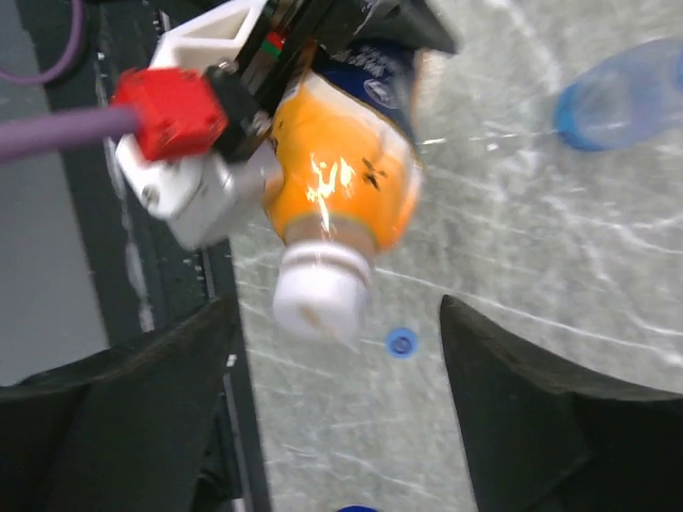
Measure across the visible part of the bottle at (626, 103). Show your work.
Real size ≈ 6.0 cm
Endpoints: (609, 58), (641, 140)
Size in pixels = √((641 − 609)² + (140 − 58)²) = 88 px
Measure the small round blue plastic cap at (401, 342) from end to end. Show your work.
Real size ≈ 3.1 cm
Endpoints: (386, 342), (417, 342)
Size in pixels = 417 − 386 = 31 px
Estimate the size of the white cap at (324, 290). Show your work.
Real size ≈ 2.8 cm
Endpoints: (278, 281), (367, 299)
Size in pixels = √((367 − 278)² + (299 − 281)²) = 91 px
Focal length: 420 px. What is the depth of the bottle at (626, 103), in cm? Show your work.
Distance = focal length × real size / size in pixels = 420 × 6.0 / 88 = 28.6 cm
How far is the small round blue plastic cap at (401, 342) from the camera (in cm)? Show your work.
Distance = focal length × real size / size in pixels = 420 × 3.1 / 31 = 42.0 cm
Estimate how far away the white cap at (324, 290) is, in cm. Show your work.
Distance = focal length × real size / size in pixels = 420 × 2.8 / 91 = 12.9 cm
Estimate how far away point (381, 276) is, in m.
0.414
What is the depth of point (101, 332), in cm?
44.5
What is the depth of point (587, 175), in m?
0.380
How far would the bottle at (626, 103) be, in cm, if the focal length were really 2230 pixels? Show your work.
Distance = focal length × real size / size in pixels = 2230 × 6.0 / 88 = 152.0 cm
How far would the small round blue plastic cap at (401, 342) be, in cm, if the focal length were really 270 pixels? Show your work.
Distance = focal length × real size / size in pixels = 270 × 3.1 / 31 = 27.0 cm
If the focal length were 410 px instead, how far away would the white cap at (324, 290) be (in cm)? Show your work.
Distance = focal length × real size / size in pixels = 410 × 2.8 / 91 = 12.6 cm
